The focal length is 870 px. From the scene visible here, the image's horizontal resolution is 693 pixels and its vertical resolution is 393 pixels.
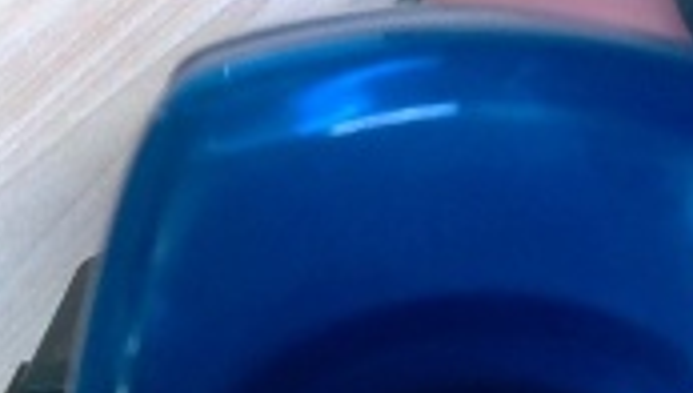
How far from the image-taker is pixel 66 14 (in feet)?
0.676

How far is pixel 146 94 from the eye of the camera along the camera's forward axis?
203 mm

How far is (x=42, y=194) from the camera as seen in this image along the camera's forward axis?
19.6cm

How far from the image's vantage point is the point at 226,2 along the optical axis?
8.28 inches

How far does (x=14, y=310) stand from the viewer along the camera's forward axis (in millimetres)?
190

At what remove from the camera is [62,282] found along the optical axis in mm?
192
